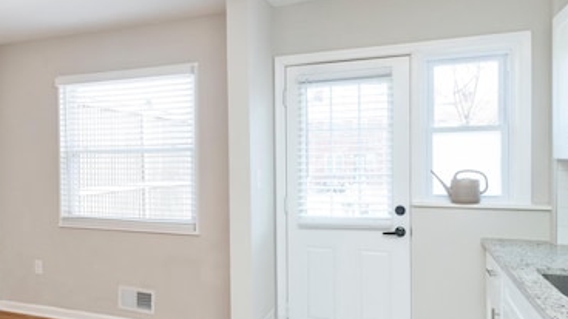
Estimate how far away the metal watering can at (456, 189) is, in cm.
259.4
